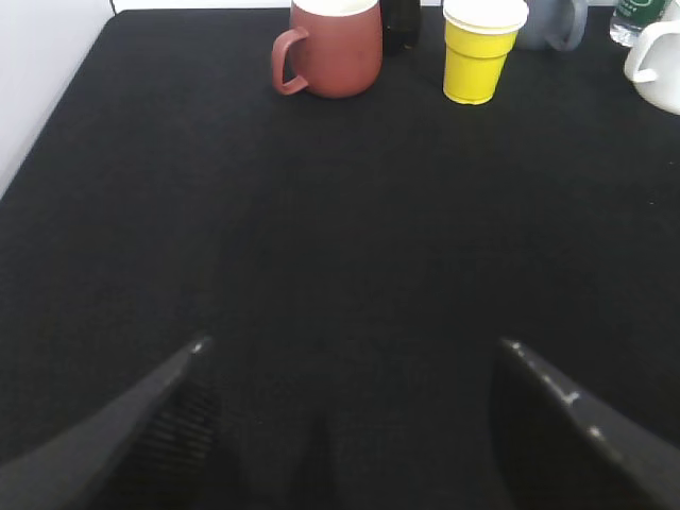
> Is the surface at (157, 16) further away from the camera than the surface at (553, 425)? Yes or no?
yes
> If I'm looking through this camera, how far away is the surface at (446, 364) (inches)? No need to be exact. Don't use digits.
twelve inches
> What is the distance between the camera and the surface at (238, 453) (inches)? No need to be exact. Don't use digits.
eleven inches
> Tell me how far into the scene the surface at (387, 250) sits, measured from the camera. I need it in inches. No need to be exact. Don't use digits.
fourteen inches
